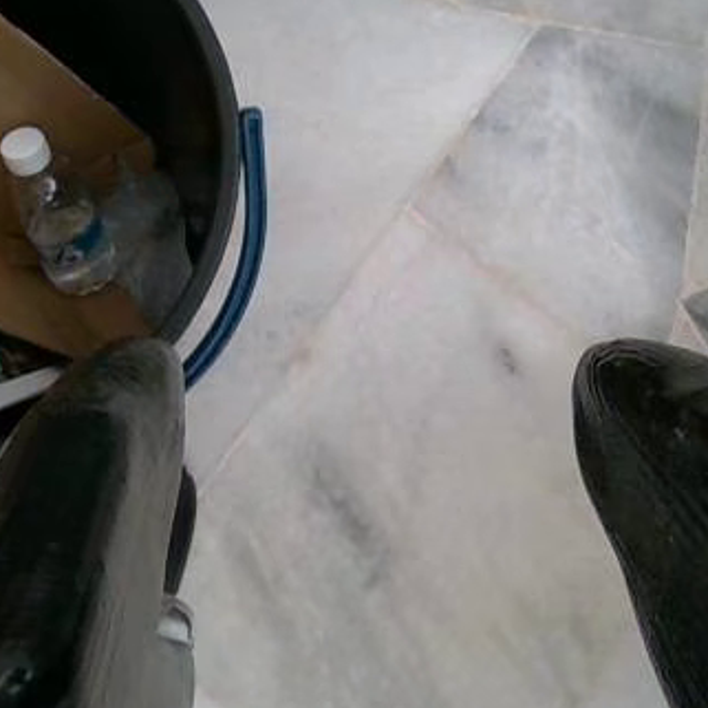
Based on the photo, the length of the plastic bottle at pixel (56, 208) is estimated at 5 inches.
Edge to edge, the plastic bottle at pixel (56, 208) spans 2 inches.
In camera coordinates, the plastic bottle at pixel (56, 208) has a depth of 23 inches.
